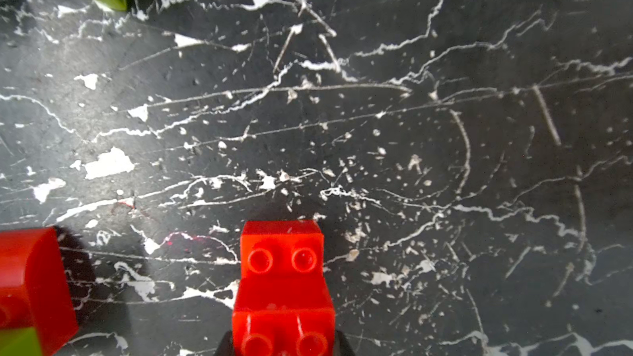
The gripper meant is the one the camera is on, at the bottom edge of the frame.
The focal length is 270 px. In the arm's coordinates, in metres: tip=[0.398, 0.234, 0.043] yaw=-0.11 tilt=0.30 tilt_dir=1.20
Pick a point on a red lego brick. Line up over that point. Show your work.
Red lego brick: at (281, 246)
Where the gripper would land: (289, 346)
Error right in the picture ≈ -0.003 m
Error up in the picture ≈ 0.032 m
Picture right, in the arm's axes = (cos(yaw), sin(yaw)) = (cos(-0.11), sin(-0.11)) = (0.994, -0.110)
Picture up, in the arm's axes = (-sin(yaw), cos(yaw)) = (0.110, 0.994)
Move = error right × picture right + error up × picture up = -0.003 × (0.994, -0.110) + 0.032 × (0.110, 0.994) = (0.001, 0.032) m
Goal = tip + move = (0.398, 0.234) + (0.001, 0.032) = (0.399, 0.266) m
Length of the move = √(0.001² + 0.032²) = 0.032 m
Lined up before moving (within 0.02 m)? 0.032 ≥ 0.02, so no
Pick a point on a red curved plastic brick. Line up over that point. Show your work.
Red curved plastic brick: at (283, 316)
Where the gripper would land: (289, 346)
Error right in the picture ≈ -0.002 m
Error up in the picture ≈ 0.019 m
Picture right, in the arm's axes = (cos(yaw), sin(yaw)) = (cos(-0.11), sin(-0.11)) = (0.994, -0.110)
Picture up, in the arm's axes = (-sin(yaw), cos(yaw)) = (0.110, 0.994)
Move = error right × picture right + error up × picture up = -0.002 × (0.994, -0.110) + 0.019 × (0.110, 0.994) = (0.000, 0.019) m
Goal = tip + move = (0.398, 0.234) + (0.000, 0.019) = (0.398, 0.253) m
Length of the move = √(0.000² + 0.019²) = 0.019 m
Lined up before moving (within 0.02 m)? 0.019 < 0.02, so yes
